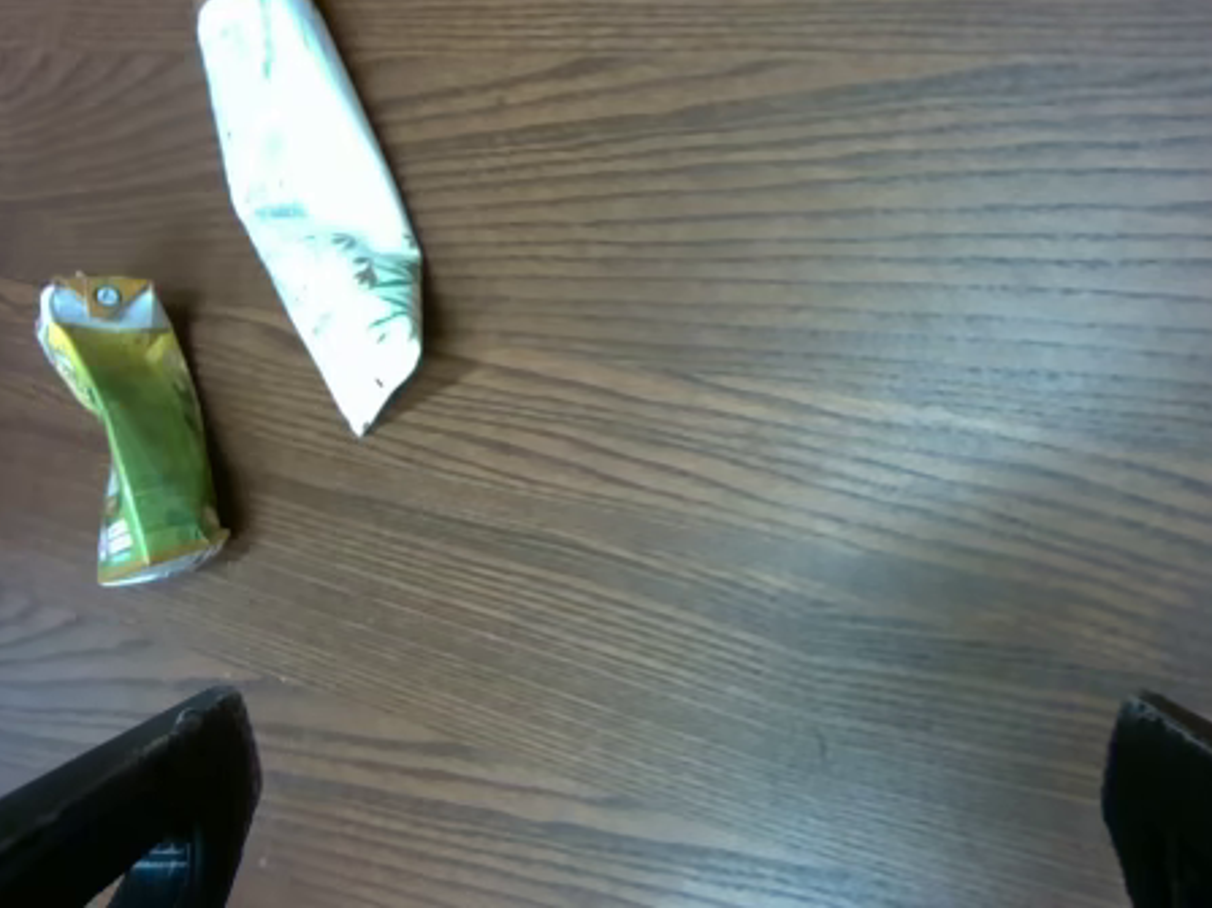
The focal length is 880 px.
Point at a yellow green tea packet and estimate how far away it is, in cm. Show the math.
Position in the image: (107, 337)
Opposite edges: (95, 277), (168, 572)
Apparent size = √((168 - 95)² + (572 - 277)²) = 304 px
True size ≈ 13.1 cm
Distance = focal length · true size / apparent size = 880 · 13.1 / 304 = 37.9 cm
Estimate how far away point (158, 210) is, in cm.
43.2
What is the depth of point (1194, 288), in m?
0.275
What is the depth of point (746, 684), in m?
0.321
